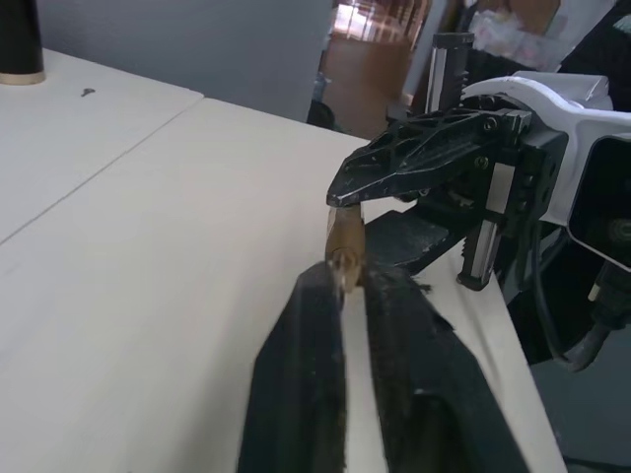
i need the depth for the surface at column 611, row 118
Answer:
13.2 cm.
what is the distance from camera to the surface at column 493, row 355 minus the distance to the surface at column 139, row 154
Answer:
-10.6 cm.
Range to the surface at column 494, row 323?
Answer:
30.9 cm.
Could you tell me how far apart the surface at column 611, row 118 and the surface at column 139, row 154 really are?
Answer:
38.0 cm.
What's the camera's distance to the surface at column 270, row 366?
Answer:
6.7 cm.
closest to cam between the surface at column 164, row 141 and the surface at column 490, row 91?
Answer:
The surface at column 490, row 91.
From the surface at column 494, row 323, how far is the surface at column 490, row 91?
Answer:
21.0 cm.
